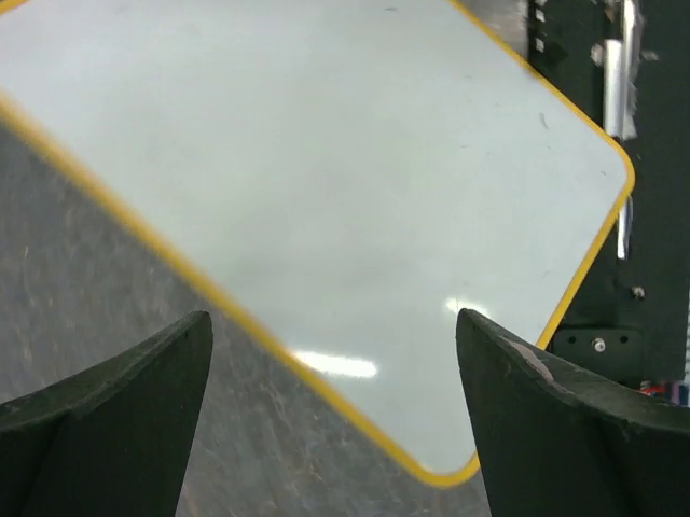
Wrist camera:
farther target (the spot at 126,466, the spot at 238,140): the spot at 238,140
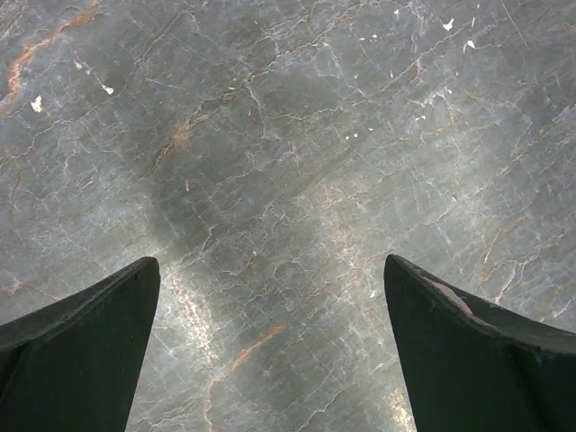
farther target (the spot at 464,193, the spot at 173,142): the spot at 464,193
